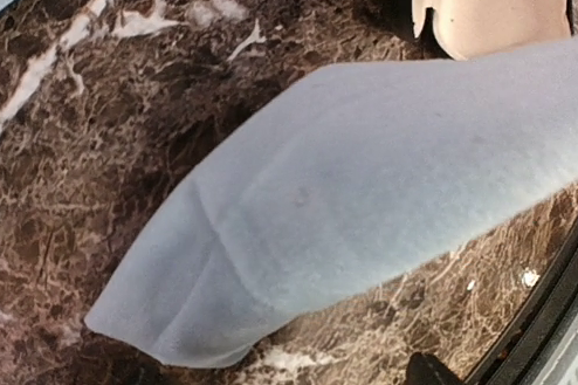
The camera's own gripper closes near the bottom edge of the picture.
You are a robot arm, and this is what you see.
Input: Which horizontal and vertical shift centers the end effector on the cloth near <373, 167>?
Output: right 0.4 inches, up 2.5 inches
